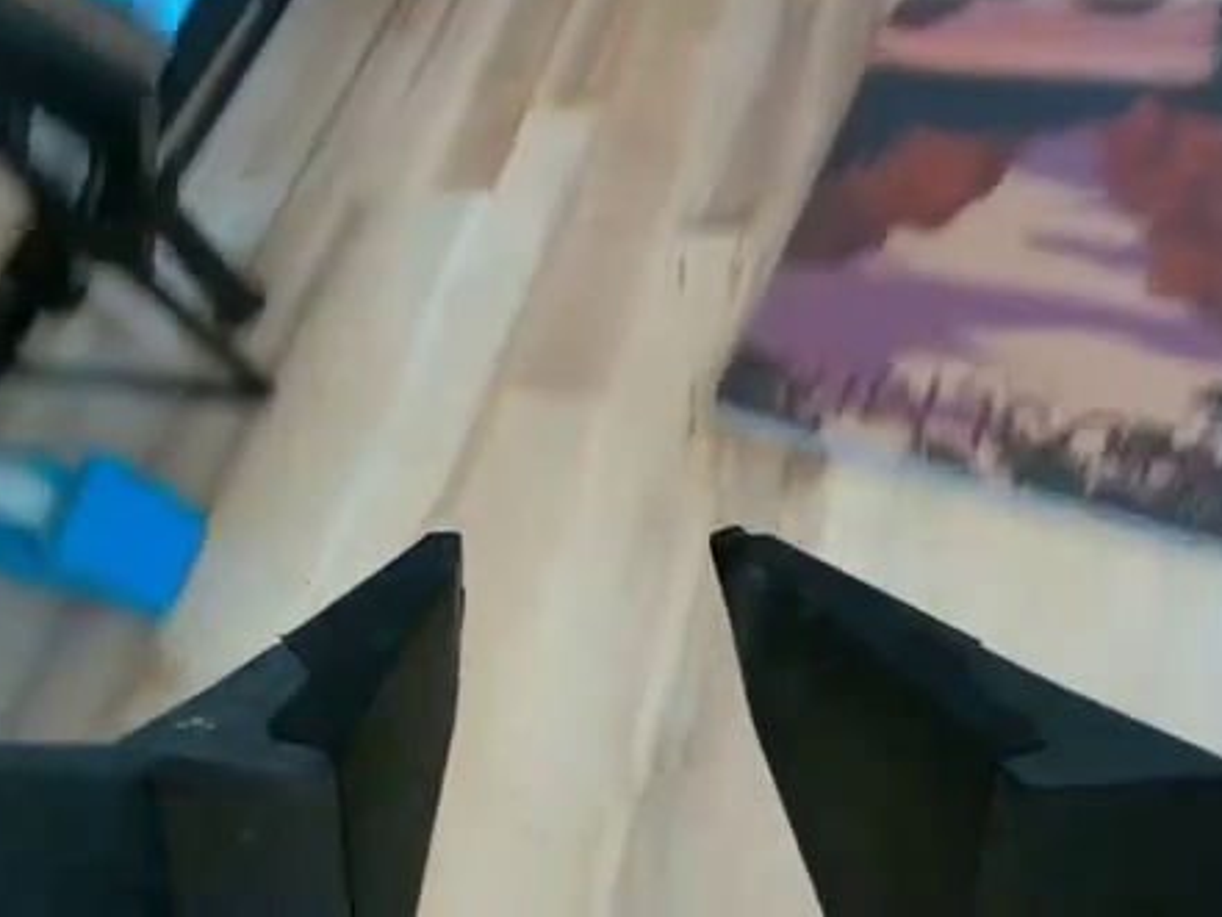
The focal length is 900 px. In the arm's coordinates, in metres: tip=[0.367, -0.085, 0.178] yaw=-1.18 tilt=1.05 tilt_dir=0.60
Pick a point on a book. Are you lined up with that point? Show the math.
Book: at (1032, 308)
Where the gripper would land if it went straight down: (758, 878)
Gap right in the picture ≈ 0.119 m
Gap up in the picture ≈ 0.158 m
Picture right, in the arm's axes = (cos(yaw), sin(yaw)) = (cos(-1.18), sin(-1.18)) = (0.381, -0.925)
Picture up, in the arm's axes = (-sin(yaw), cos(yaw)) = (0.925, 0.381)
Move = gap right × picture right + gap up × picture up = 0.119 × (0.381, -0.925) + 0.158 × (0.925, 0.381) = (0.191, -0.050) m
Goal = tip + move = (0.367, -0.085) + (0.191, -0.050) = (0.558, -0.135) m
Distance to move = √(0.191² + (-0.050)²) = 0.197 m
Lined up (within 0.02 m)? 0.197 ≥ 0.02, so no
